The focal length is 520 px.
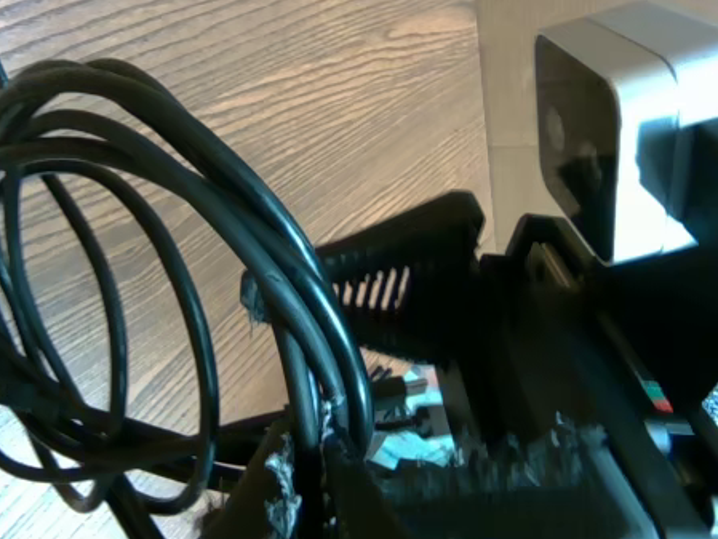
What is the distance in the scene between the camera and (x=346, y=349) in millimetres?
92

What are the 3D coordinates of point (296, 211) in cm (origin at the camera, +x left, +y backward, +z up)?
(6.0, -49.4, 5.5)

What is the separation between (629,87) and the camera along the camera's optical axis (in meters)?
0.09

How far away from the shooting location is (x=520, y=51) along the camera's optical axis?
2.553 feet

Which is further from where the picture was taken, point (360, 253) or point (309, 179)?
point (309, 179)

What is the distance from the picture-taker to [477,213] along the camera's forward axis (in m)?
0.17

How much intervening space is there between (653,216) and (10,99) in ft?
0.46

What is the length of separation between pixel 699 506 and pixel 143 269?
1.123 feet

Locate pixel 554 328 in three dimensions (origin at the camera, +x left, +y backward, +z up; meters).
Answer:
(-0.047, -0.131, -0.014)

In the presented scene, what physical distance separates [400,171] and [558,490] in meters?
0.57

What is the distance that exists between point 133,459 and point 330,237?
0.41 metres

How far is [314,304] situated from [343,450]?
0.02 metres

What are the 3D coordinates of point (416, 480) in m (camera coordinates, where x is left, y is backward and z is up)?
(-0.011, -0.099, -0.040)

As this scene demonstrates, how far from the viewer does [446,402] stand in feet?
0.59

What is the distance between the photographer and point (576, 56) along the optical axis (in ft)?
0.34

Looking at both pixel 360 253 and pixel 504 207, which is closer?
pixel 360 253

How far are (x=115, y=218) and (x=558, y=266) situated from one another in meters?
0.29

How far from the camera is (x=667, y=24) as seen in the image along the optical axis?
0.342ft

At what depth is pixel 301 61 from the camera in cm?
47.3

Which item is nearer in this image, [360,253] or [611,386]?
[611,386]

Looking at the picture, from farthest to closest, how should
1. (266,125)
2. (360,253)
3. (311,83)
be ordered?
(311,83) > (266,125) > (360,253)

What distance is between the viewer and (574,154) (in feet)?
0.38

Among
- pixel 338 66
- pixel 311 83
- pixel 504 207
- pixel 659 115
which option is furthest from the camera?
pixel 504 207
